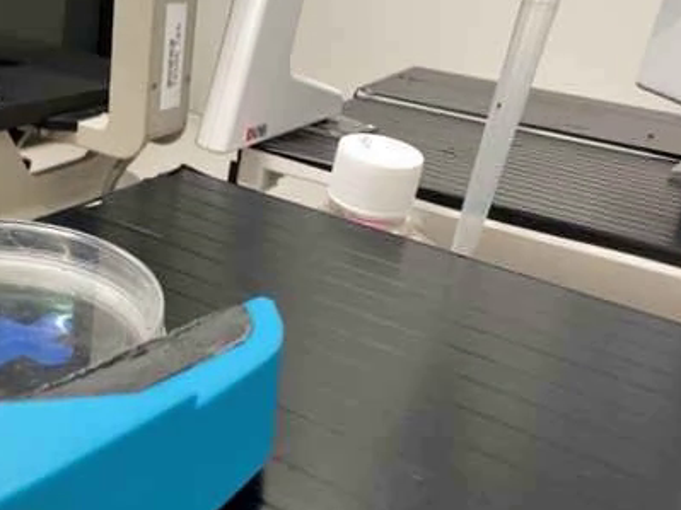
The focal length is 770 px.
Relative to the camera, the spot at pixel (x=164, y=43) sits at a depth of 39.3 cm.
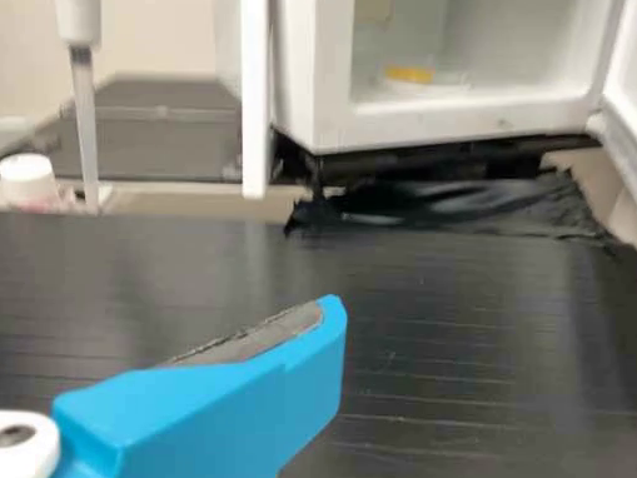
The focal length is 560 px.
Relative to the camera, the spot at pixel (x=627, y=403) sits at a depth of 28.4 cm.
